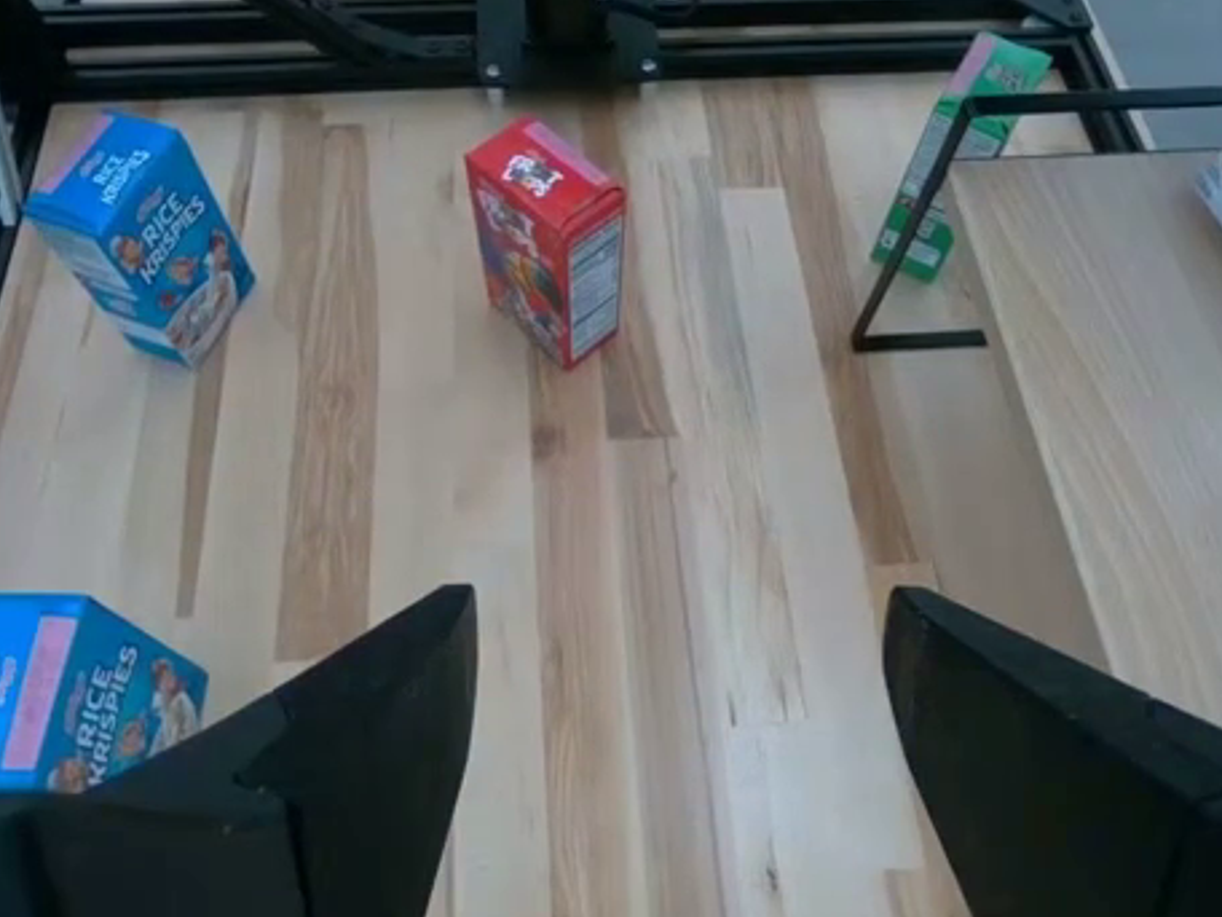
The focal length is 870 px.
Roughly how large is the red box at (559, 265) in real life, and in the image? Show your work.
Real size ≈ 13.5 cm
Opposite edges: (534, 119), (576, 362)
Size in pixels = sqrt((576 - 534)^2 + (362 - 119)^2) = 247 px
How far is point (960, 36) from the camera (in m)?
0.640
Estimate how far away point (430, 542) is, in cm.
47.0
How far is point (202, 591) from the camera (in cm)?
45.5
